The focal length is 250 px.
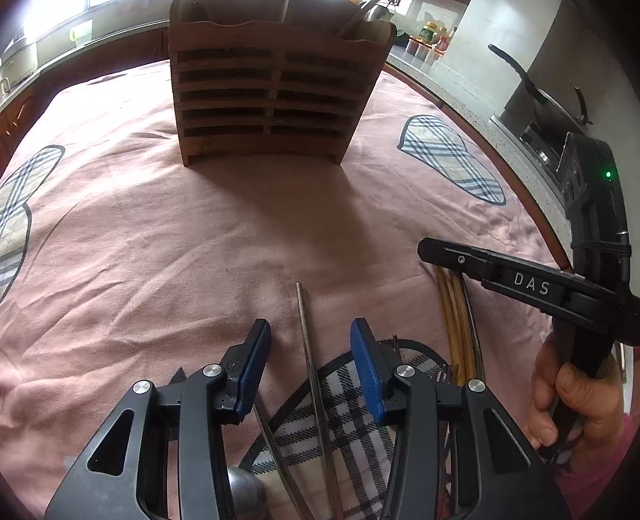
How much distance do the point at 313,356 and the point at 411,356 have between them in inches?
2.45

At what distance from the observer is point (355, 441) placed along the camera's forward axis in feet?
0.349

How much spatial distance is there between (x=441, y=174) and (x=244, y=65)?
246mm

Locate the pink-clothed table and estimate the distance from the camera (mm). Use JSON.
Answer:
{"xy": [159, 239], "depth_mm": 134}

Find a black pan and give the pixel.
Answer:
(532, 93)

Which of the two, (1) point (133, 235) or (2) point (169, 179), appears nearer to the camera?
(1) point (133, 235)

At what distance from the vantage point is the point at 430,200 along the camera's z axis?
0.715 ft

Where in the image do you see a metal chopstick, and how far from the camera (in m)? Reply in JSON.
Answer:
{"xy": [305, 340], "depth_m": 0.126}

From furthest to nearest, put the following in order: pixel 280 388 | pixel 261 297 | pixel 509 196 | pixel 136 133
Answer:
pixel 509 196 > pixel 136 133 > pixel 261 297 > pixel 280 388

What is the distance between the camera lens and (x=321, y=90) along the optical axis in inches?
5.78

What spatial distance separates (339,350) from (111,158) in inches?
9.61

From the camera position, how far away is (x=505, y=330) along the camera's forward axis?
0.532ft

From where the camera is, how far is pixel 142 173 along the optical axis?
0.511 ft

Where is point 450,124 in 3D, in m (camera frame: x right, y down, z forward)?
(0.276, -0.268, 0.364)

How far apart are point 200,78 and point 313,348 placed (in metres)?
0.181

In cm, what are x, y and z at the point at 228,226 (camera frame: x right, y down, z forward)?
(-5.1, -2.3, 15.1)

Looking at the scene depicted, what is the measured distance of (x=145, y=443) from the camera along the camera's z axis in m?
0.042

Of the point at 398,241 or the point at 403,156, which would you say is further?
the point at 403,156

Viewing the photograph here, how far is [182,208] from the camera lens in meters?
0.149

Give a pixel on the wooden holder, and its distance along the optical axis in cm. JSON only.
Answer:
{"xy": [263, 95], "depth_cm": 14.2}

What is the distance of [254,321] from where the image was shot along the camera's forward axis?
0.126m
